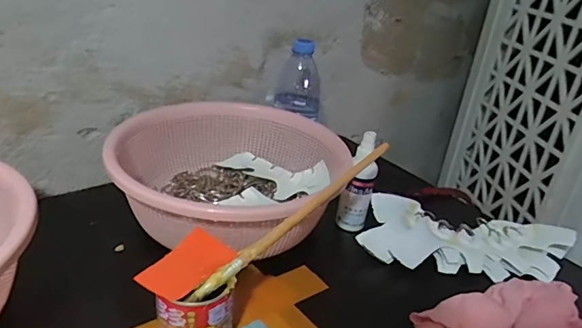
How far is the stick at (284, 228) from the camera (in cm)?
43.1
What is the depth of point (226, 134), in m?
0.513
